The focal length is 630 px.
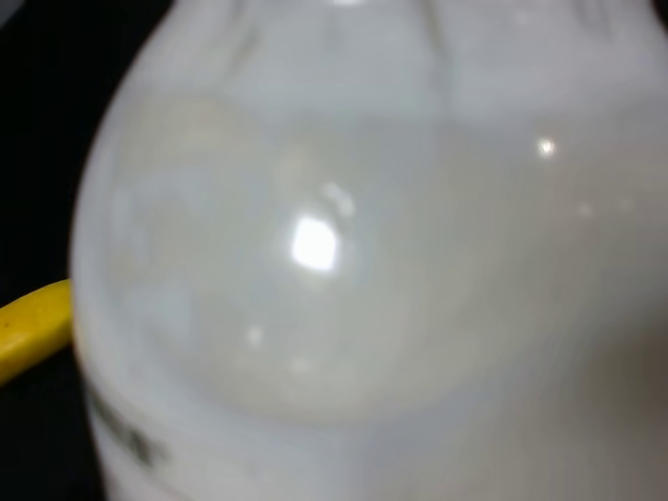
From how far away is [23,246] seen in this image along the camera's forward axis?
1.238 ft
